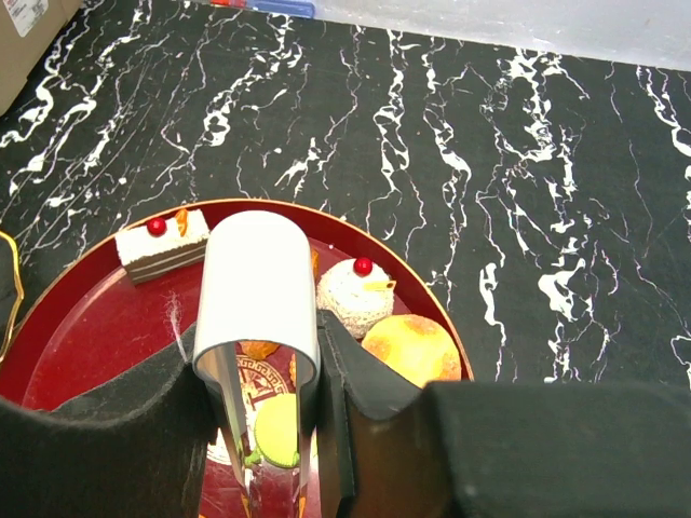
- Tell me if the red sweet at pixel 364,263 is further right than the fingers. Return a boolean.
- true
- Work out how far the red sweet at pixel 364,263 is from the camera's viewpoint.
- around 12.4 inches
